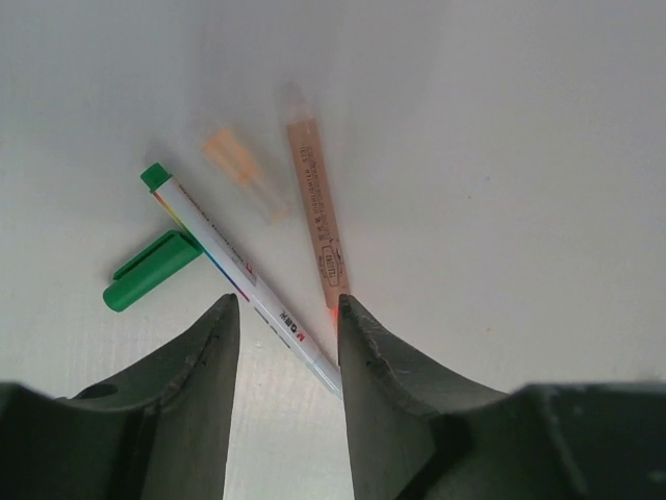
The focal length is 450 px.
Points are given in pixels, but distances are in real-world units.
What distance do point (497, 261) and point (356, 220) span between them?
0.218 feet

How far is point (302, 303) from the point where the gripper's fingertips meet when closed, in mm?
42

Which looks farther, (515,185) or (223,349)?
(515,185)

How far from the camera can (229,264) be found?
0.574 feet

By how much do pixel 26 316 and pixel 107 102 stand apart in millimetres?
93

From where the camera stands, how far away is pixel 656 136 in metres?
0.199

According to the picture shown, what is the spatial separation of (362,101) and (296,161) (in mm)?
35

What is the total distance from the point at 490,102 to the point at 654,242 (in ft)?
0.335

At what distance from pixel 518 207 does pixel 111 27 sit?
0.570 feet

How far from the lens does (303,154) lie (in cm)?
17.0

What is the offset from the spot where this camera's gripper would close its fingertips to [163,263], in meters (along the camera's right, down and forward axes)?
(-0.050, -0.013, 0.020)

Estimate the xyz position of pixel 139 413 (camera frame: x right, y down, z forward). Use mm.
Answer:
(-23, 19, 50)

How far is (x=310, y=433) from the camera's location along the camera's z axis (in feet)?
0.681

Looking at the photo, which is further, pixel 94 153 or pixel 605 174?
pixel 605 174

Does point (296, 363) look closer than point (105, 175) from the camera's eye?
No

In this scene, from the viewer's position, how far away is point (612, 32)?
0.184 meters

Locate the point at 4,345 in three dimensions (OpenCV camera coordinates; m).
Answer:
(-0.136, 0.040, 0.172)

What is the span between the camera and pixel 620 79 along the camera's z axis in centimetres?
18.9

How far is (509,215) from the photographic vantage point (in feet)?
0.644

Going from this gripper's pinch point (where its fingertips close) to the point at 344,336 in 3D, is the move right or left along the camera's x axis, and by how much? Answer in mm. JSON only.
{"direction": "right", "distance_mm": 18}

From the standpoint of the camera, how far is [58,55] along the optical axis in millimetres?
151

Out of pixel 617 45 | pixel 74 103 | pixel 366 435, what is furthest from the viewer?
pixel 617 45

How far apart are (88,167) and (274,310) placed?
91 mm

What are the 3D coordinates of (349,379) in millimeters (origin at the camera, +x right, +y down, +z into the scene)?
(4, 33, 115)

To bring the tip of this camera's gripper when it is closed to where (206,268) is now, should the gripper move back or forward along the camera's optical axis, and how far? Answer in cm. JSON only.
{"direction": "forward", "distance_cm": 3.1}

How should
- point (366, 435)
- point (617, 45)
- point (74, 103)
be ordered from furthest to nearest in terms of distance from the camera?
point (617, 45), point (74, 103), point (366, 435)

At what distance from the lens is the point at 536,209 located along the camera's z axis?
0.198 metres
